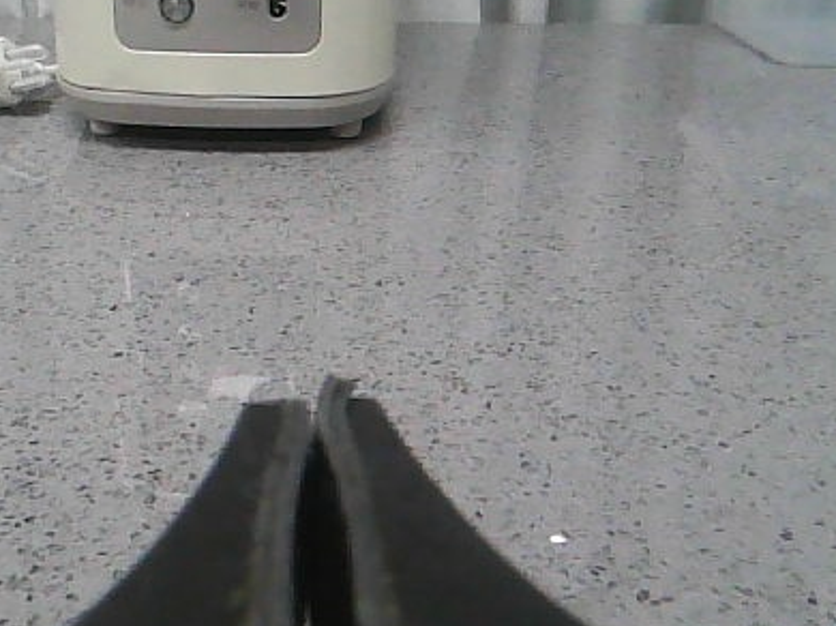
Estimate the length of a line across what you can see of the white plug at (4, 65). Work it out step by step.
Real size ≈ 3.3 cm
Endpoints: (4, 37), (4, 106)
Apparent size = 106 - 37 = 69 px
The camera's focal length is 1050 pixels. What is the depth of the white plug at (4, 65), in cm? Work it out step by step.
Depth = focal length × real size / apparent size = 1050 × 3.3 / 69 = 50.2 cm
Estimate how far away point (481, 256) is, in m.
0.358
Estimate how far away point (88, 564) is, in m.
0.221
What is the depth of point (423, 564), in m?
0.081
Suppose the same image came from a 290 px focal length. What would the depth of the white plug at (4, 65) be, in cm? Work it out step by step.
Depth = focal length × real size / apparent size = 290 × 3.3 / 69 = 13.9 cm
